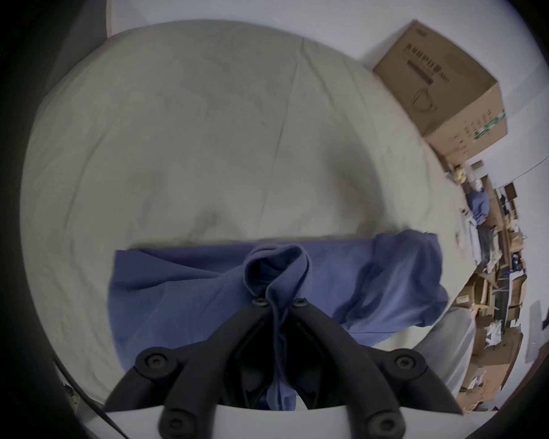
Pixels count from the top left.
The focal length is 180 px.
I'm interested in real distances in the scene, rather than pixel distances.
pixel [404, 164] / pixel [350, 109] distance:
18.6 centimetres.
nearest to cam (pixel [332, 265]|pixel [358, 191]):
Pixel [332, 265].
sensor-to-pixel [387, 297] distance:
15.7 centimetres.
